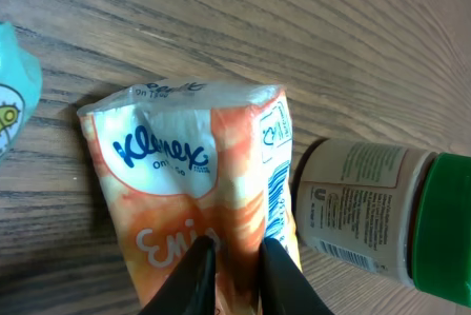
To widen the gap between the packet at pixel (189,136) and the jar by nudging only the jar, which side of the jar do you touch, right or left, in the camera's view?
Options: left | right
left
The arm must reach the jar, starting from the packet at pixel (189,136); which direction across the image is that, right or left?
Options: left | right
right
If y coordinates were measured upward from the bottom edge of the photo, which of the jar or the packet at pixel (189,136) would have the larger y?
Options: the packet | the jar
the packet
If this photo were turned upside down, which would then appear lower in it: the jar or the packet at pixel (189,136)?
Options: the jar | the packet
the packet
